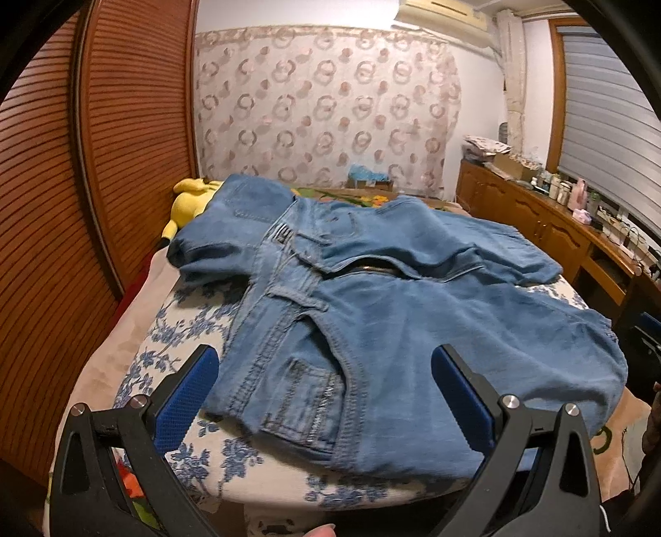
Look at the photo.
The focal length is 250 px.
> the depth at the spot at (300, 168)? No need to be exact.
The spot at (300, 168) sits about 78 in away.
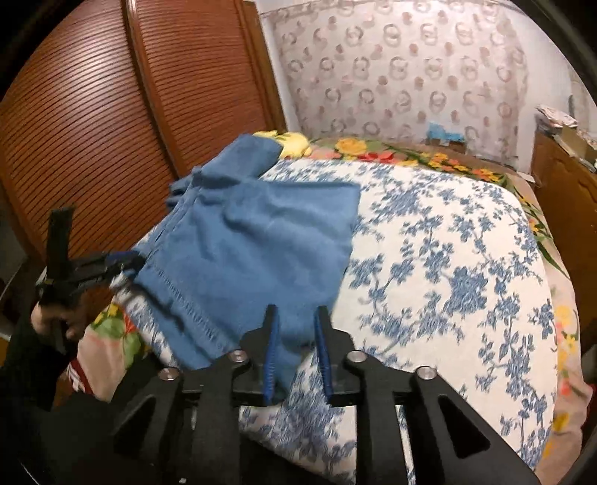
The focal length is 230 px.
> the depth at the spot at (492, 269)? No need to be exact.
The spot at (492, 269) sits about 9 in away.
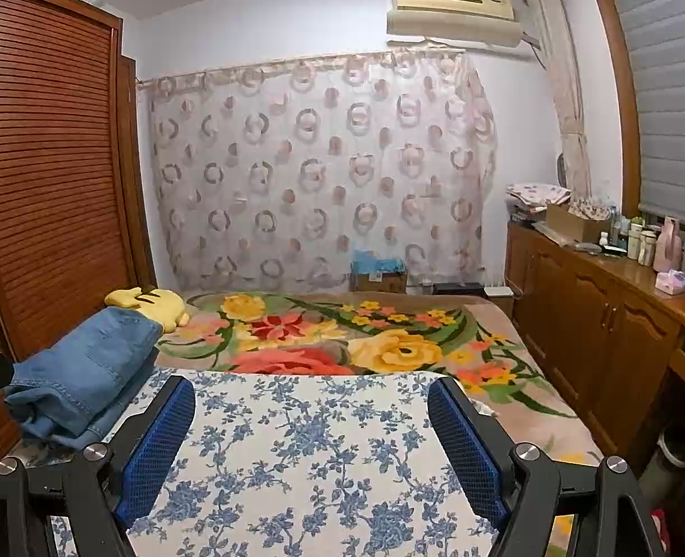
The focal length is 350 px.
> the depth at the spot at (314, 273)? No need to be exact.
The spot at (314, 273) sits about 89 in away.
